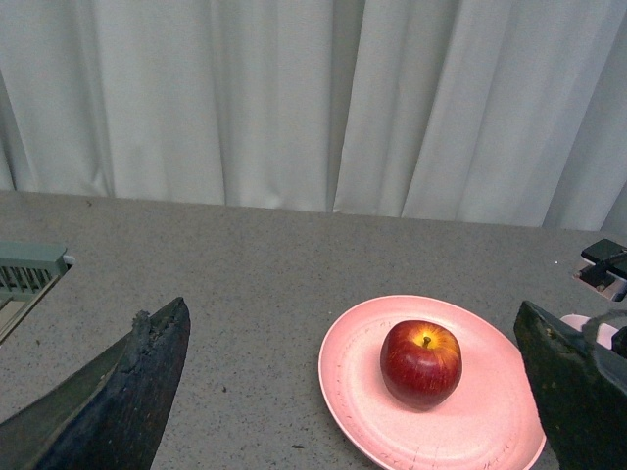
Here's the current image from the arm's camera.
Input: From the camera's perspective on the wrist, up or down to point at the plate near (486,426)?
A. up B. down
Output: B.
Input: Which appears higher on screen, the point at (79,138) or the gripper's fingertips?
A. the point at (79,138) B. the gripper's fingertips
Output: A.
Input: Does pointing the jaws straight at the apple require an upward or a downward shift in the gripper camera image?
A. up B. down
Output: B.
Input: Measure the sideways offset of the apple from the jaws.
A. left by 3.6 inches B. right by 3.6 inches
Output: B.
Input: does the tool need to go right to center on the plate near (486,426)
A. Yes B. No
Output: A.
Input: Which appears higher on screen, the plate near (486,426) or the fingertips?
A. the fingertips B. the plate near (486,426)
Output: A.
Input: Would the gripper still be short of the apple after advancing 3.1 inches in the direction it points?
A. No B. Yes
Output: B.
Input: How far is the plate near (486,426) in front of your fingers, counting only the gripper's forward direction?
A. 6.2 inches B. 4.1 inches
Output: A.
